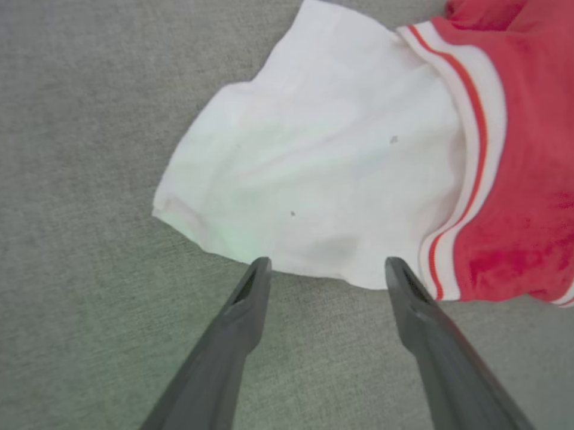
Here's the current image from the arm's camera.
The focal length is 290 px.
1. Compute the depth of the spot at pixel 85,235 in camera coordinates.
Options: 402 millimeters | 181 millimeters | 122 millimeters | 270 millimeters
122 millimeters
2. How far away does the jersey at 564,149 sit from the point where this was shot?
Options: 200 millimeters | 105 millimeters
105 millimeters
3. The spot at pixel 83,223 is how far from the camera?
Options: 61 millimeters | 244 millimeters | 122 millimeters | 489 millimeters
122 millimeters
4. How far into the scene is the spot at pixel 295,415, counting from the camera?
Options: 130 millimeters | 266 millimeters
130 millimeters
